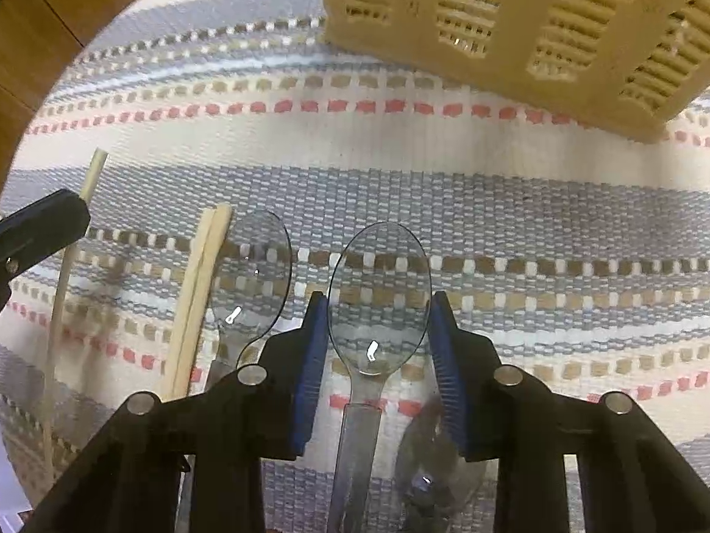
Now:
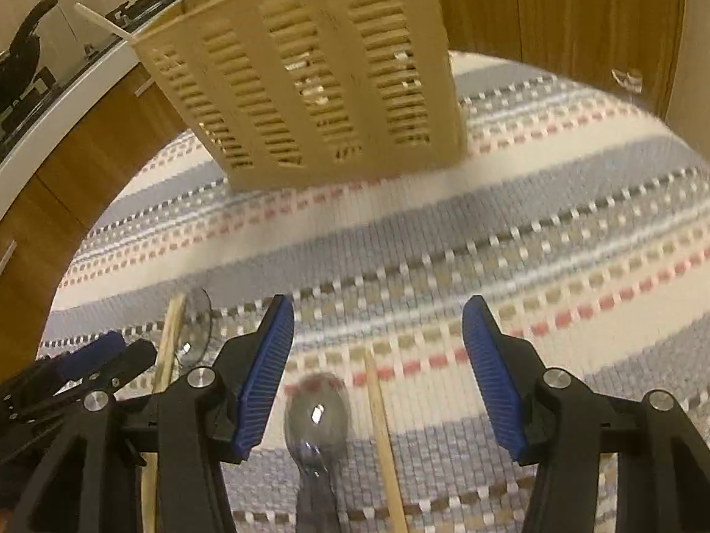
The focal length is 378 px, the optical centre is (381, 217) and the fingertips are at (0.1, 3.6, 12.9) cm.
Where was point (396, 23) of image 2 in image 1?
out of view
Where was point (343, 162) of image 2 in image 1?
[540, 78]
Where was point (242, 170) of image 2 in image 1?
[364, 22]
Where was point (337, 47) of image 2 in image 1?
out of view
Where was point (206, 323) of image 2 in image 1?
[269, 266]
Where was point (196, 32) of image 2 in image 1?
out of view
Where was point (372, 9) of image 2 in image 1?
out of view
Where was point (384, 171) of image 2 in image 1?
[580, 113]
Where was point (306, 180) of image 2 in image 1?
[465, 75]
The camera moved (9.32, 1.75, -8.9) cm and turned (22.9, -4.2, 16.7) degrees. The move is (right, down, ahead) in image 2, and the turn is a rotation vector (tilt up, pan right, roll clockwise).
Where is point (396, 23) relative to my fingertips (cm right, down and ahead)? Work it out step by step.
In image 1: out of view, so can't triangulate
Depth by eye: about 16.5 cm
Right of the camera: about 0.7 cm
Down from the camera: about -9.3 cm
From the fingertips = (right, down, depth) - fingertips = (0.7, -9.3, 16.5) - (0.1, 3.6, 12.9) = (0.6, -12.9, 3.6) cm
Between the fingers? no
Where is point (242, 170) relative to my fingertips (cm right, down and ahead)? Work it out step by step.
In image 1: (364, 22)
Lens distortion: significant, but it mostly cancels in the depth
Corrected for the turn = (364, 22) rotated by (-22.9, 4.2, -16.7) degrees = (363, 194)
Disparity in x = 363 - 242 = 121 px
Pixels from centre = 363 - 381 = -18 px
Depth = (focal length * move right - pixels from centre * move ahead) / disparity = (378 * 9.32 - (-18) * (-8.9)) / 121 = (3522.96 - 160.2) / 121 = 3362.76 / 121 = 27.8 cm
Right of the camera: about -10.8 cm
Down from the camera: about -3.6 cm
From the fingertips = (right, down, depth) - fingertips = (-10.8, -3.6, 27.8) - (0.1, 3.6, 12.9) = (-10.9, -7.2, 14.9) cm
Between the fingers? no
